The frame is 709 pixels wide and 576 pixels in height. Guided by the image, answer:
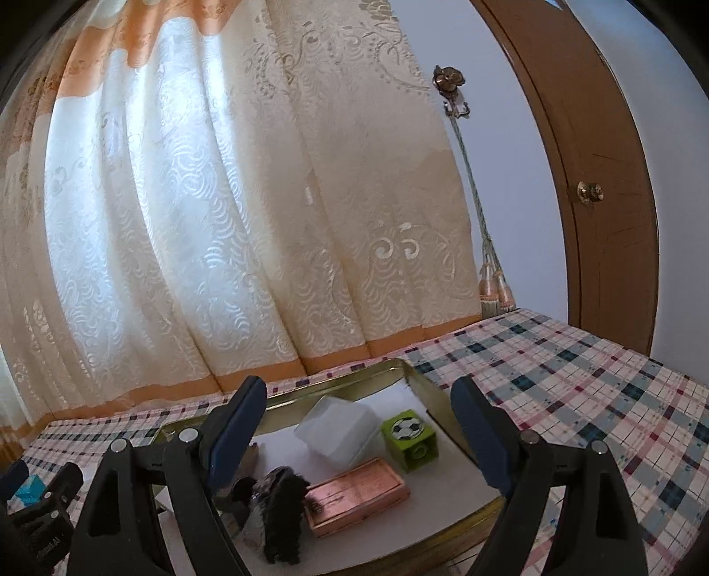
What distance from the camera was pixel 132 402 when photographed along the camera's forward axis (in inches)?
14.33

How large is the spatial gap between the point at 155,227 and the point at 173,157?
0.352ft

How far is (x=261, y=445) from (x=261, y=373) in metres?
0.158

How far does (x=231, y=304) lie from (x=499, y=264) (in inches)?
18.53

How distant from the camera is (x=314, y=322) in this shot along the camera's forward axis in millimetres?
388

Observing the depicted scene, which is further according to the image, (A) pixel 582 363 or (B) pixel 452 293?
(B) pixel 452 293

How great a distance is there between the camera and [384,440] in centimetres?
20.5

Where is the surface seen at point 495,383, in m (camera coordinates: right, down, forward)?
(0.155, 0.088, 0.270)

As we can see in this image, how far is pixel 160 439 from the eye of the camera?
0.210 metres

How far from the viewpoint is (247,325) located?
366 millimetres

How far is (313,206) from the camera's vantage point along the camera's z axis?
13.39 inches

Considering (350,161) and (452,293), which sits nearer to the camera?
(350,161)

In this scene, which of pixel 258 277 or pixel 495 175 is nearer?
pixel 258 277

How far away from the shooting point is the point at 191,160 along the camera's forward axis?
0.282m

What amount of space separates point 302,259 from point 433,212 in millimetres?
197

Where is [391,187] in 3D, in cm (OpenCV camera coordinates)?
(4.6, -16.1, 34.4)

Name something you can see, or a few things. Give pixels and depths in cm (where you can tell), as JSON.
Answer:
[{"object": "brown wooden door", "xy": [607, 199]}, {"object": "translucent white box", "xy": [338, 432], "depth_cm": 19.9}, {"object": "copper-coloured flat tin", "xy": [356, 493], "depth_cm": 15.8}]

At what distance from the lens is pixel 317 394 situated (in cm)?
27.8
